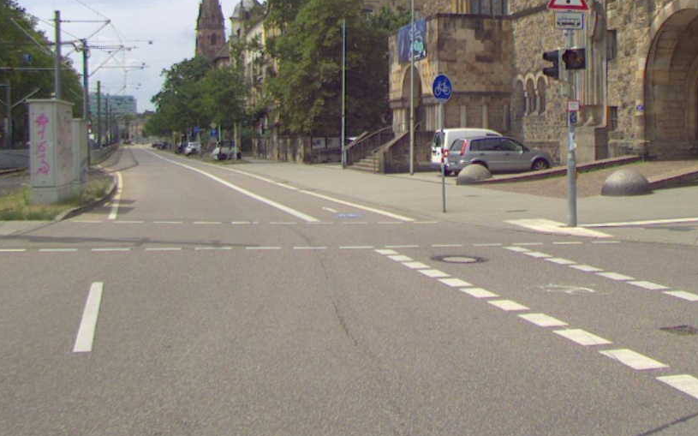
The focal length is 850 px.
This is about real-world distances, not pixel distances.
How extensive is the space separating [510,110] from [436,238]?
26.4 meters

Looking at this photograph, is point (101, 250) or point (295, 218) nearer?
point (101, 250)

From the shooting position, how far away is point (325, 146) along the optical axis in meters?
49.1

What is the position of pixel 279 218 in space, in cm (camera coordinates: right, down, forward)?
(-130, -1, 1639)

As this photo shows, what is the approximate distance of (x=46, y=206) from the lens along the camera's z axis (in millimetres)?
16342

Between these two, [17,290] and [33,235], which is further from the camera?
[33,235]

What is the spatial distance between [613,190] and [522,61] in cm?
1744

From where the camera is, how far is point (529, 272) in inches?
381

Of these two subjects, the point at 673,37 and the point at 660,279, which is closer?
the point at 660,279

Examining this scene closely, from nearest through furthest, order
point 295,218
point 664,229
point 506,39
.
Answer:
point 664,229, point 295,218, point 506,39

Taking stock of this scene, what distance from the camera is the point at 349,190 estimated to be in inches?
1019

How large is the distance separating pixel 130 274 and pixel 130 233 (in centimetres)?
395

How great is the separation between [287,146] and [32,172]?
40.7 meters

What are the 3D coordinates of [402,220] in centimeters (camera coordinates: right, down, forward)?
(102, 4, 1617)

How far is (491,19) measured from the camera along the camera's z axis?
3771 centimetres

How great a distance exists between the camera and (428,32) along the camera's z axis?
38266 mm

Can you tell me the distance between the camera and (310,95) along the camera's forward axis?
168 ft

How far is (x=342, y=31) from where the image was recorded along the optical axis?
51570mm

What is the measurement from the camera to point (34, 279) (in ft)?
29.4

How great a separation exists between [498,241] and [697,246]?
114 inches

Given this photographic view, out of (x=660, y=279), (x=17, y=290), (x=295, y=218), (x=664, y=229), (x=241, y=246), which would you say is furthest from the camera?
(x=295, y=218)

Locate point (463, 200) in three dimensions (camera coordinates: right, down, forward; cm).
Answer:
(283, -44, 2084)

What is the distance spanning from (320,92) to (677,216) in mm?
35685
